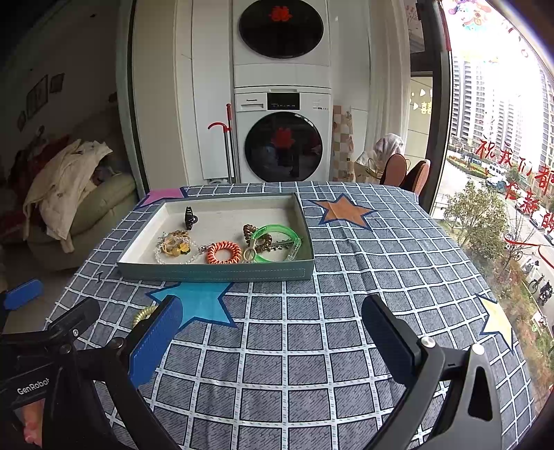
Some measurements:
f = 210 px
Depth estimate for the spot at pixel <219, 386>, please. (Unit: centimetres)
Around 16.2 centimetres.

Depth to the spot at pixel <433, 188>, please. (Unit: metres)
It's roughly 0.899 metres from the lens.

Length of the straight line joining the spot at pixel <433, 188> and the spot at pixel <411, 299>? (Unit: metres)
Around 1.031 metres.

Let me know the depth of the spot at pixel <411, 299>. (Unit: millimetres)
232 millimetres from the camera.

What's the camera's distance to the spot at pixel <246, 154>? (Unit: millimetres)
Close to 1278 millimetres.

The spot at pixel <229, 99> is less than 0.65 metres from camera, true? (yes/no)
No.

